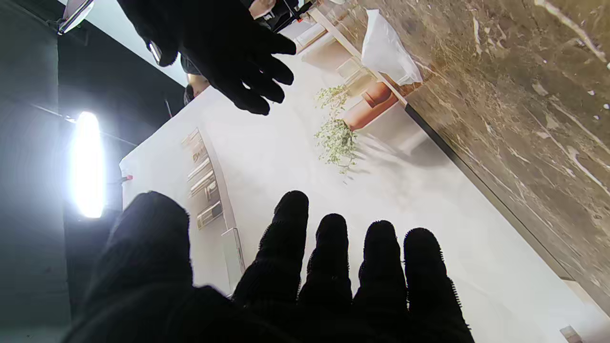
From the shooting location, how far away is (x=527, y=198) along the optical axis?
0.367 m

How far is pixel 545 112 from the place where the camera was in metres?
0.224

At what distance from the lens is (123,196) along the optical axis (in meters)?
1.296

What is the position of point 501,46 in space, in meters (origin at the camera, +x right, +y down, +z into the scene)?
(0.167, -0.112, 0.223)

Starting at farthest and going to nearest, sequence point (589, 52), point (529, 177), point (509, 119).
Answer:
1. point (529, 177)
2. point (509, 119)
3. point (589, 52)

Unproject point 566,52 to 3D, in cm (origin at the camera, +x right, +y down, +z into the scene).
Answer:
(17.3, -8.3, 17.0)

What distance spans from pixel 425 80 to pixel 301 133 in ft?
1.594

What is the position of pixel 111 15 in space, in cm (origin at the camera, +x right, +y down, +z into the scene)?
(-171.1, -138.5, 222.5)

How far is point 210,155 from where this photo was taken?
1.067 meters

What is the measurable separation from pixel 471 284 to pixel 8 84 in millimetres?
3268

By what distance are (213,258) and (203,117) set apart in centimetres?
65.3

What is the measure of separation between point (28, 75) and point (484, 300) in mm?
3390

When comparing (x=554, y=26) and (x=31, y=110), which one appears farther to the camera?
(x=31, y=110)

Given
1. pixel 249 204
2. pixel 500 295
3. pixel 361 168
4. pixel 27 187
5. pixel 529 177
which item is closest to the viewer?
pixel 529 177

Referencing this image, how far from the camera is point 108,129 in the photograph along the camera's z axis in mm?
2396

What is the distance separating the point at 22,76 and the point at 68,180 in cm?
98.7

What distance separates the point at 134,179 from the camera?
51.26 inches

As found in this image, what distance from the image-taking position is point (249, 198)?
0.885 meters

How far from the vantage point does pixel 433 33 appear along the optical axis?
307mm

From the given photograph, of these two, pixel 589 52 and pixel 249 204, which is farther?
pixel 249 204

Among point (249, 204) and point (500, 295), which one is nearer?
point (500, 295)

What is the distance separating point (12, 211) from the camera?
1.732 m

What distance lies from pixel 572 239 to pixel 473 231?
0.222 meters
